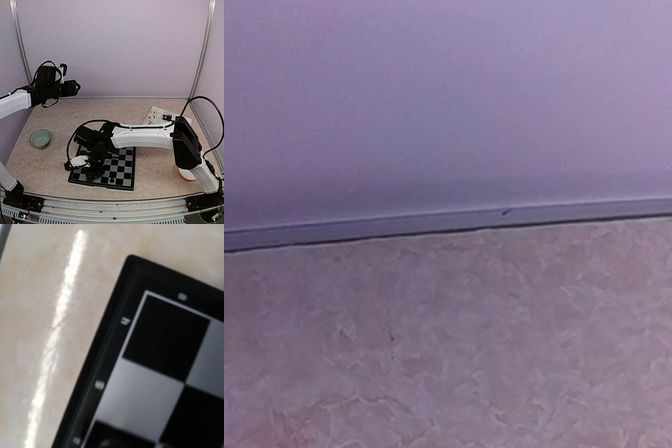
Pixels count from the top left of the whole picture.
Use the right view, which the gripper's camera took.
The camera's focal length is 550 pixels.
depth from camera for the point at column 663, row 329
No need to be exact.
~43 cm
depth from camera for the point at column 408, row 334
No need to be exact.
~41 cm
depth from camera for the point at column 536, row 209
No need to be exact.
~53 cm
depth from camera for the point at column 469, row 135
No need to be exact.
~45 cm
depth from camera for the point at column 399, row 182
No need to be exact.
~48 cm
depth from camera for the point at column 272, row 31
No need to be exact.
~35 cm
